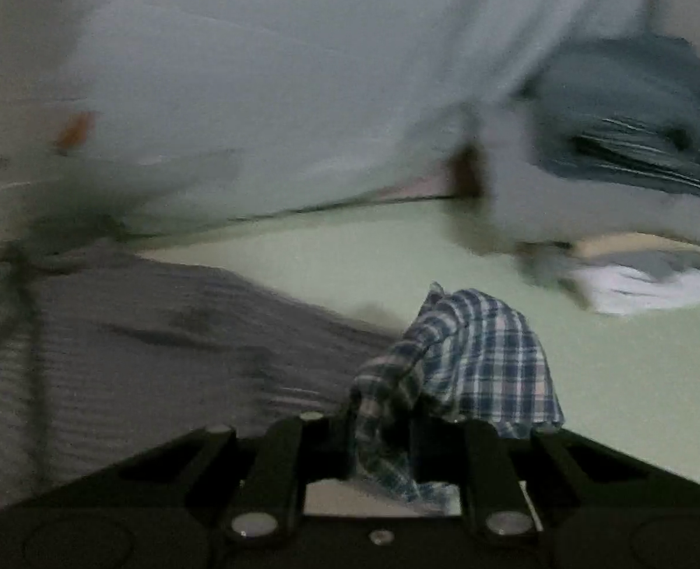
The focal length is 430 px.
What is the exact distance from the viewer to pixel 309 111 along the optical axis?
1.468ft

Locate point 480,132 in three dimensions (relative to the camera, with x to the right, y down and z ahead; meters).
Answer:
(0.155, -0.185, 0.486)

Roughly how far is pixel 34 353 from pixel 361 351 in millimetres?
300

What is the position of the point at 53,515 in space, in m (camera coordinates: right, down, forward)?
(-0.047, 0.035, 0.049)

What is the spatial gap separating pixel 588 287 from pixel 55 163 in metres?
0.567

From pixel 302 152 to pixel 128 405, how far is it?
33.2 centimetres

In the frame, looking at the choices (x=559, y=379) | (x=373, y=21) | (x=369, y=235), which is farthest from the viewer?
(x=369, y=235)

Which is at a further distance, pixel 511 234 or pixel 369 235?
pixel 369 235

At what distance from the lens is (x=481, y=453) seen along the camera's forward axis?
0.251ft

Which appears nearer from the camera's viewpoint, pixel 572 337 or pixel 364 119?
pixel 572 337

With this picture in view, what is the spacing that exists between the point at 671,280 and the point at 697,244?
0.048 m

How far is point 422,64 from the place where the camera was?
44.6 cm

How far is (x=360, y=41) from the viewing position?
0.402 meters

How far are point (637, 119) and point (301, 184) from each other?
14.94 inches

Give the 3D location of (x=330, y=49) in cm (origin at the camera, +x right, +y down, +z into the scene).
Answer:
(-2.4, -24.0, 40.0)

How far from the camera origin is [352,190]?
55.0 cm

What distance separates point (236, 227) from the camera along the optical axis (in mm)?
550

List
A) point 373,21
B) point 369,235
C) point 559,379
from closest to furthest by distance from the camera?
point 559,379 < point 373,21 < point 369,235

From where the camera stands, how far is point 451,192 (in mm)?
604

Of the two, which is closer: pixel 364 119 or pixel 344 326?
pixel 344 326

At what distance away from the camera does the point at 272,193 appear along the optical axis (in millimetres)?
513

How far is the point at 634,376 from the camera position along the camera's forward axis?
0.979 ft

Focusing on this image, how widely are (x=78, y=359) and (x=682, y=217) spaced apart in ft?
1.844
